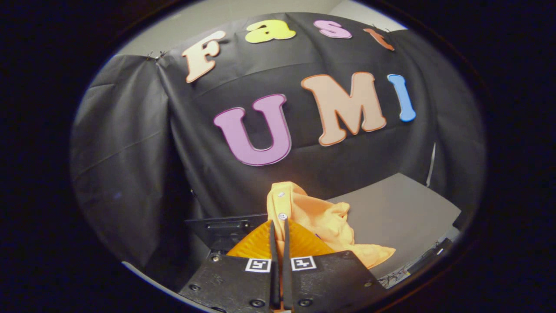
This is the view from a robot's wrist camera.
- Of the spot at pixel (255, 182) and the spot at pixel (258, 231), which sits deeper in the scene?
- the spot at pixel (255, 182)
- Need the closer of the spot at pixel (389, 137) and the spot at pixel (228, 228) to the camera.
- the spot at pixel (228, 228)
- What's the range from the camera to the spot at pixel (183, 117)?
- 49.7 cm
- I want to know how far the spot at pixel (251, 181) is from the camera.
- 61.9 cm
